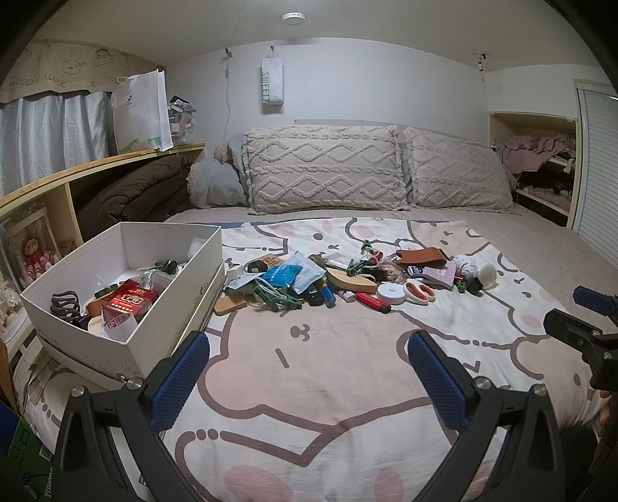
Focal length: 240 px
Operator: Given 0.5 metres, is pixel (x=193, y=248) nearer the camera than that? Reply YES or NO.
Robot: YES.
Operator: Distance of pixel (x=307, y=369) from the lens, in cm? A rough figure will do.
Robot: Approx. 27 centimetres.
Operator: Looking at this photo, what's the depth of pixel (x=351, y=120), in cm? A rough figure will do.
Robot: Approx. 118 centimetres.
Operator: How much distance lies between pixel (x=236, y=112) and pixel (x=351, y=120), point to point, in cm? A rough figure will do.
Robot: Approx. 68 centimetres.
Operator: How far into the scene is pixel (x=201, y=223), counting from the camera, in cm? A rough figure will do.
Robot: Approx. 75 centimetres.
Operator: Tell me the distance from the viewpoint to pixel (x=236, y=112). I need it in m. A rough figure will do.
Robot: Approx. 1.15 metres.
